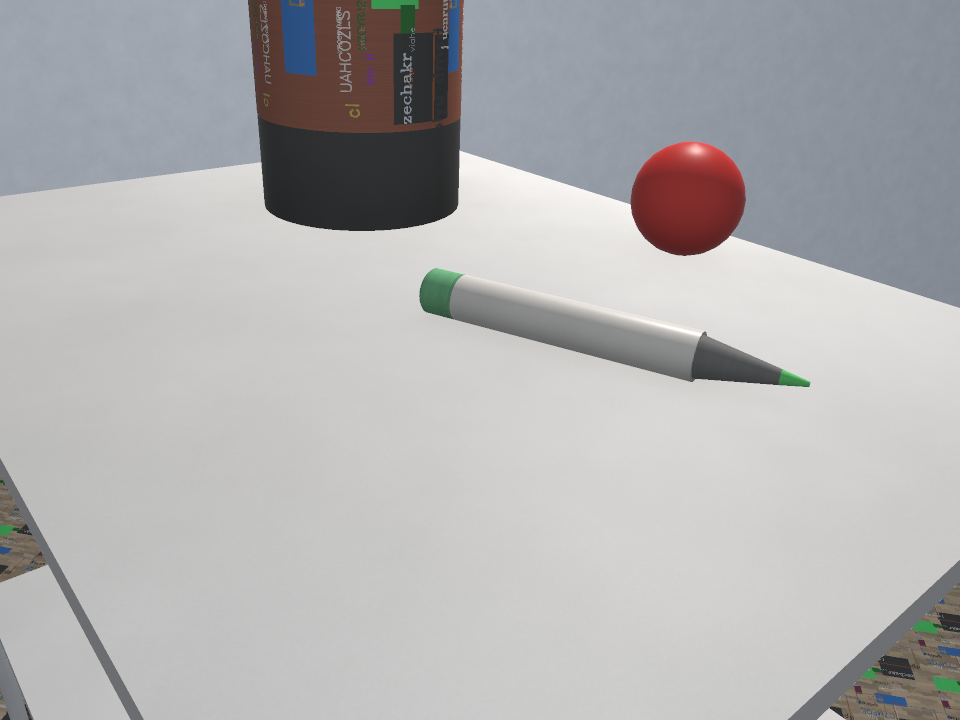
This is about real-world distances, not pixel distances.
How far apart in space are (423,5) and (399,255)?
0.095 meters

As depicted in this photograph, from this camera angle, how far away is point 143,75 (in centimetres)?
235.6

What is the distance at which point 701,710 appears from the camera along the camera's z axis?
13.2 cm

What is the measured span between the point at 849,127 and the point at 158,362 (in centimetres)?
352.9

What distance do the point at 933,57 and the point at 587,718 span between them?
12.472 ft

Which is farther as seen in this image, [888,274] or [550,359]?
[888,274]

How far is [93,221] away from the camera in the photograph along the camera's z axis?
0.341 metres

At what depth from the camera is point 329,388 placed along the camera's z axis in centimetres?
22.2

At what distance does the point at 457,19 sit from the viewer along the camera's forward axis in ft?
1.097

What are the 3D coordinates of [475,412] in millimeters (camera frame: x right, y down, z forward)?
(-1, 14, 214)

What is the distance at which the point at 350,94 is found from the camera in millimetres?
318

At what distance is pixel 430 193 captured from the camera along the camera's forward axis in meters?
0.350

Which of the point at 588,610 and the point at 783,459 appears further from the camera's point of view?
the point at 783,459

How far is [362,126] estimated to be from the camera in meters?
0.324

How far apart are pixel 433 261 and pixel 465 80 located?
8.244ft

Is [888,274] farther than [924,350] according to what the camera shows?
Yes

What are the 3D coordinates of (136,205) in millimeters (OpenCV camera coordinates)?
(-151, -68, 363)
